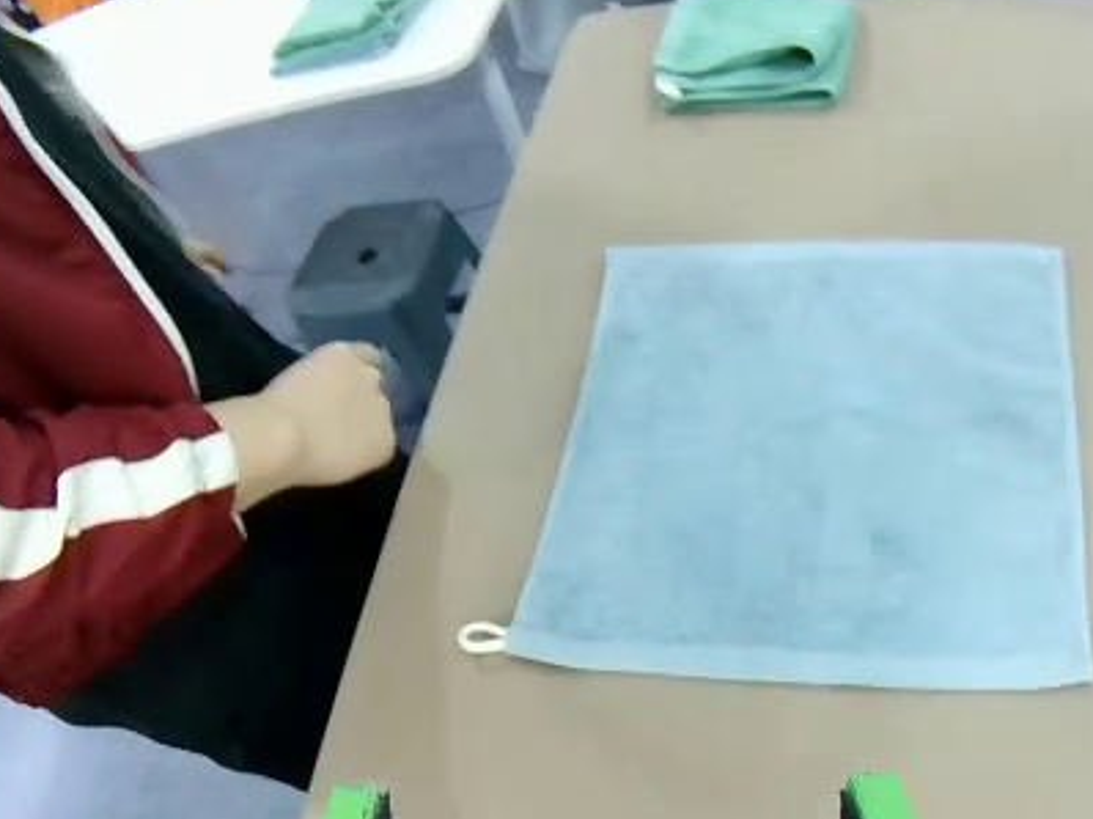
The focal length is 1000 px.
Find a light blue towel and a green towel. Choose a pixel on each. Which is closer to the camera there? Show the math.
Light blue towel: pixel (819, 490), depth ≈ 61.1 cm
Green towel: pixel (734, 50), depth ≈ 83.1 cm
Depths: 61.1 < 83.1
Closer: light blue towel
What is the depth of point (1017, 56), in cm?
79.3
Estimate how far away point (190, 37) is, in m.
1.265
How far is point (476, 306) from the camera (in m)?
0.773
